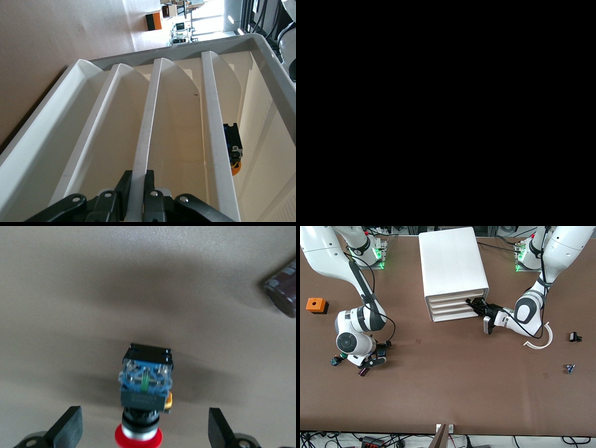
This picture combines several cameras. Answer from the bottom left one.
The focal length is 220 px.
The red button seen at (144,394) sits 2.2 cm from the gripper's fingertips.
